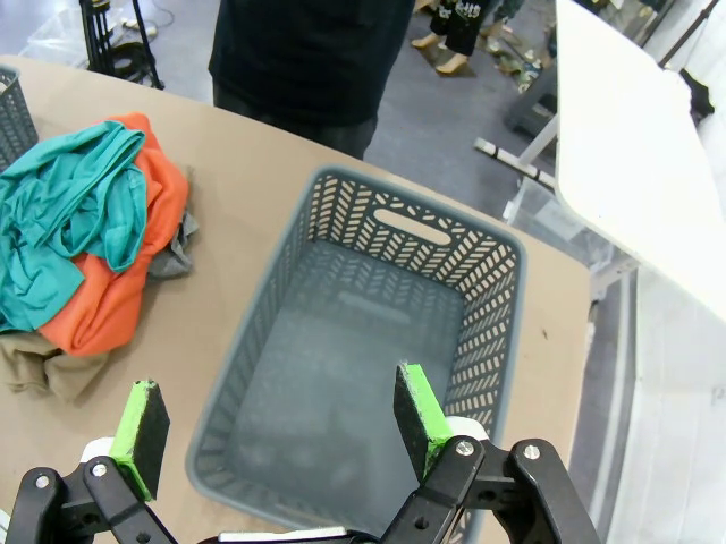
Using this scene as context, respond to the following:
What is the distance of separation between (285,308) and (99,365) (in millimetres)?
206

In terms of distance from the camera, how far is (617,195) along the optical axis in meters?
0.675

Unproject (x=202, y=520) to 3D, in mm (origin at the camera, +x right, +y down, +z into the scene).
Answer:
(-154, 231, 331)

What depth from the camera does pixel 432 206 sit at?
0.386 metres

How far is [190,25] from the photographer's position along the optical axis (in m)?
1.868

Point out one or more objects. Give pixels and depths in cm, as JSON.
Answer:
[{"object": "basket", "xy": [340, 227], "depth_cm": 44.9}]

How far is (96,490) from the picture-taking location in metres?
0.070

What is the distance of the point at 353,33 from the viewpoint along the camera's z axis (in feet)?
1.558

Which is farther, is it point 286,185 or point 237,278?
point 286,185

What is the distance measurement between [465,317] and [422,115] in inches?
64.81

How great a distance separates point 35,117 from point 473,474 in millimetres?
727

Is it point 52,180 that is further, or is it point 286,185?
point 286,185

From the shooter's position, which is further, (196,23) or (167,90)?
(196,23)

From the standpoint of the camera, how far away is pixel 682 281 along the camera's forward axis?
634 millimetres

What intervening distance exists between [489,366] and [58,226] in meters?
0.414

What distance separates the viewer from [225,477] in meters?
0.311

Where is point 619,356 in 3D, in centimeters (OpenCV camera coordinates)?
(110.4, 32.3, 151.4)

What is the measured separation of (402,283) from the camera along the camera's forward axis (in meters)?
0.474
